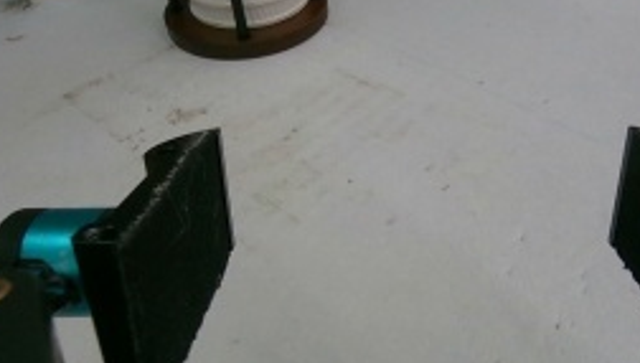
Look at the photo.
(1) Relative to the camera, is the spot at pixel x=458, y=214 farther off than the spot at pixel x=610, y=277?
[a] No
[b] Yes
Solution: [b]
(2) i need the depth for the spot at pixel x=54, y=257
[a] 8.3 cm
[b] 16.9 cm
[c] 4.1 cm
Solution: [a]
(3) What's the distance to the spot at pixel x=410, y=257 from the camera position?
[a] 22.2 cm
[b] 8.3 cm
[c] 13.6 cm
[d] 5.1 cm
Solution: [a]
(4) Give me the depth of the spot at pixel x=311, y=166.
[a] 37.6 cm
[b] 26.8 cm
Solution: [b]
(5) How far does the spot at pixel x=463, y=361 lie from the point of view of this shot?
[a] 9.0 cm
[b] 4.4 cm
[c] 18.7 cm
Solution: [c]
